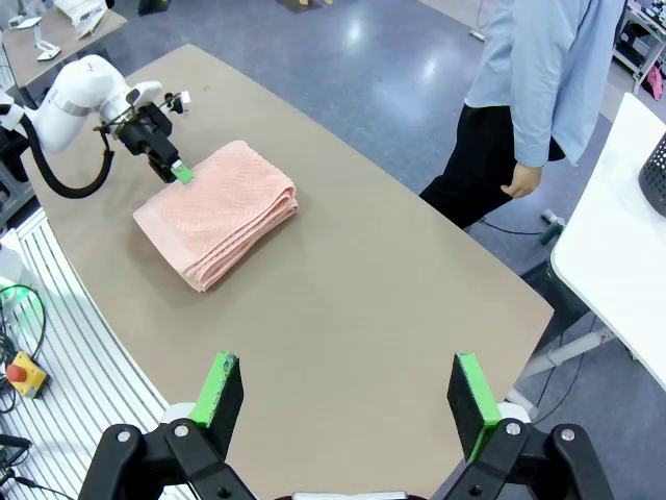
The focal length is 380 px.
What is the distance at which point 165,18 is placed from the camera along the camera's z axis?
8.287 feet

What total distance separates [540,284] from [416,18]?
102.17 inches

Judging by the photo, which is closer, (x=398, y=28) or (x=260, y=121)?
(x=260, y=121)

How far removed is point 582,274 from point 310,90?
6.249 feet

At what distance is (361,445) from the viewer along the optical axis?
20.43 inches

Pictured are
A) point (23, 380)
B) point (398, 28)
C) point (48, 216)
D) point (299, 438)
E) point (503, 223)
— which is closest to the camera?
point (299, 438)

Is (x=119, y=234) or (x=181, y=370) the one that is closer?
(x=181, y=370)

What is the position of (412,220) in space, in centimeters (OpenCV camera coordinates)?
(14.9, -6.9, 70.8)

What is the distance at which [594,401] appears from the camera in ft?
4.497

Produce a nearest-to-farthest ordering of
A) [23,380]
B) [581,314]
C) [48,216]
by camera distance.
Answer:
[23,380] → [48,216] → [581,314]

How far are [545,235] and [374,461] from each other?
1.653m

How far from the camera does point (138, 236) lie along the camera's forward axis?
0.651 m

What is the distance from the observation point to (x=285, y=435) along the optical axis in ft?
1.700

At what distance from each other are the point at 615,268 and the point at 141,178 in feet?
3.560

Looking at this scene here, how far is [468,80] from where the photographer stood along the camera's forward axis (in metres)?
2.346

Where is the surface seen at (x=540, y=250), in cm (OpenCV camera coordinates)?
(106.3, -3.2, 174.8)

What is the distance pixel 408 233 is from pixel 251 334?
0.336m

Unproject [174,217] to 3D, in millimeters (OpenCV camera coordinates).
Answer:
(-277, -68, 609)

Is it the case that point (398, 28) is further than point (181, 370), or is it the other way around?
point (398, 28)

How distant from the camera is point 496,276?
0.665 metres

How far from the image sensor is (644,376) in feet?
4.638

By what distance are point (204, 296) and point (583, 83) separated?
0.850 meters

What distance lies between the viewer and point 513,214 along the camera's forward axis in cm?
183.5
